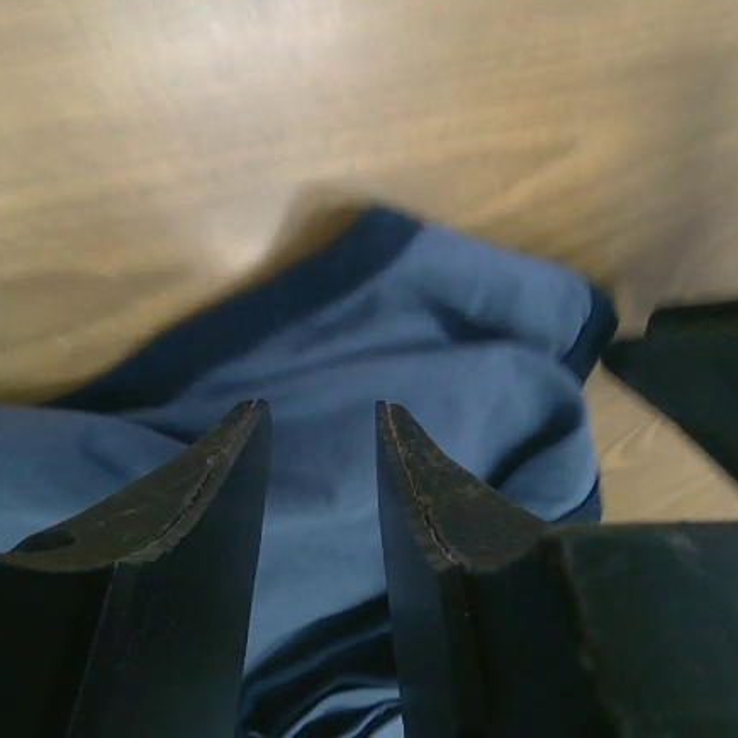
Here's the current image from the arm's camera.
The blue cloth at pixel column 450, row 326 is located 72 mm from the end effector's fingertips.
